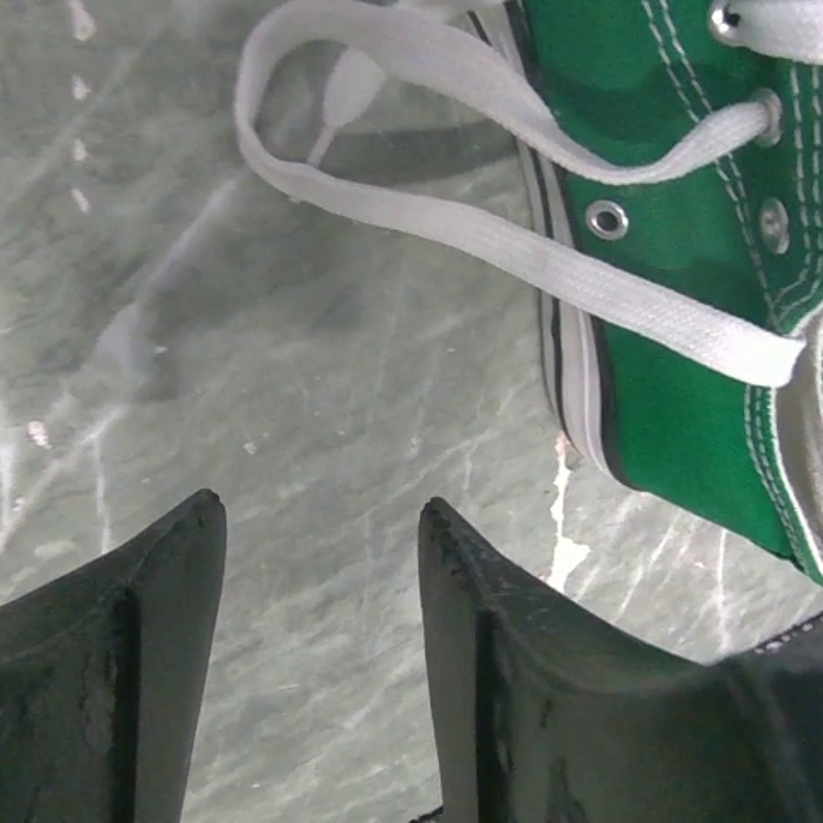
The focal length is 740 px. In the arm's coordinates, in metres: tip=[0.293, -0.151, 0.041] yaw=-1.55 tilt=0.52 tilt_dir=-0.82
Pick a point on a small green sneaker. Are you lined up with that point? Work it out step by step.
Small green sneaker: pixel (714, 124)
Spot straight below the gripper: (264, 410)
Offset right in the image ≈ 0.062 m
Offset up in the image ≈ 0.072 m
Image right, in the arm's axes = (cos(yaw), sin(yaw)) = (cos(-1.55), sin(-1.55)) = (0.021, -1.000)
Image up, in the arm's axes = (-sin(yaw), cos(yaw)) = (1.000, 0.021)
Move = offset right × image right + offset up × image up = 0.062 × (0.021, -1.000) + 0.072 × (1.000, 0.021) = (0.073, -0.060) m
Target = tip + move = (0.293, -0.151) + (0.073, -0.060) = (0.366, -0.211) m
Distance to move = √(0.073² + (-0.060)²) = 0.094 m
Lined up (within 0.02 m)? 0.094 ≥ 0.02, so no
